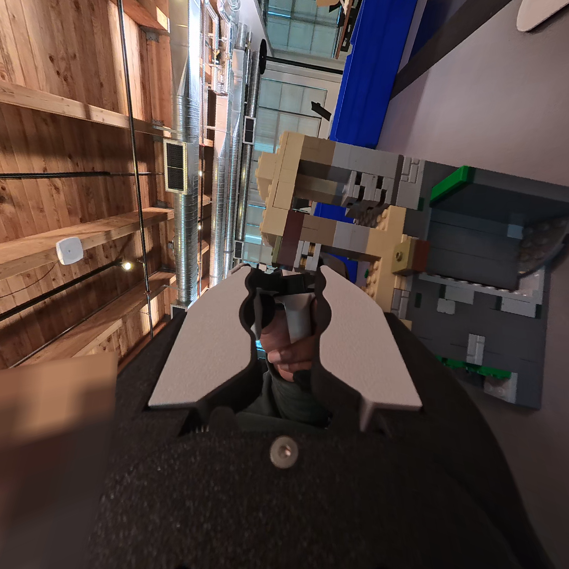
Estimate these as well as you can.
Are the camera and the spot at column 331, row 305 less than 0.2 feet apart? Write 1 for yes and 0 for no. 0
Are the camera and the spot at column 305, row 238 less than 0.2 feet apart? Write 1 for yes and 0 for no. 0
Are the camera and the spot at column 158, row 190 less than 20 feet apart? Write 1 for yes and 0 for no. 1
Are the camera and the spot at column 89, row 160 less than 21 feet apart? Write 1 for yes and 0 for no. 1
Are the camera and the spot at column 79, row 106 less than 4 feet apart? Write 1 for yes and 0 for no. 0
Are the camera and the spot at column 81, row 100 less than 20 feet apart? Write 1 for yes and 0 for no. 1
